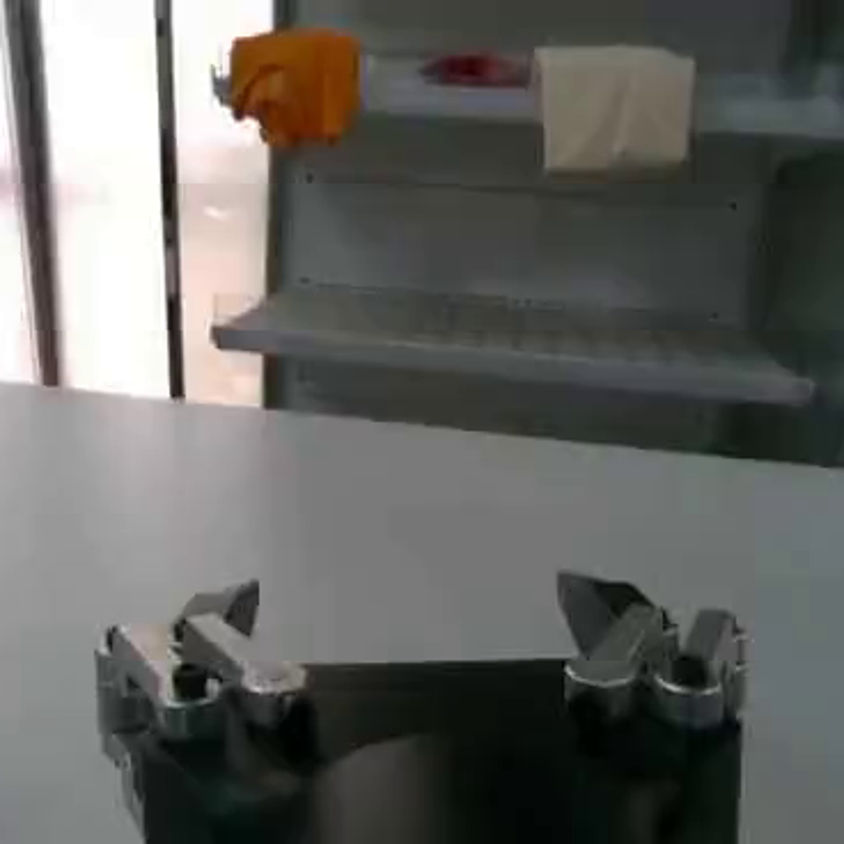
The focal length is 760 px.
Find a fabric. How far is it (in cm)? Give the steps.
Location: (613, 88)
Edge pixels: (542, 108), (691, 108)
Size in the image = 691 − 542 = 149 px
Actual size ≈ 19.5 cm
Depth = focal length × actual size / size in the image = 760 × 19.5 / 149 = 99.5 cm
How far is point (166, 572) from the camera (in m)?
0.393
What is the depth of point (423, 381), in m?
1.529
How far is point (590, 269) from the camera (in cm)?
142.7
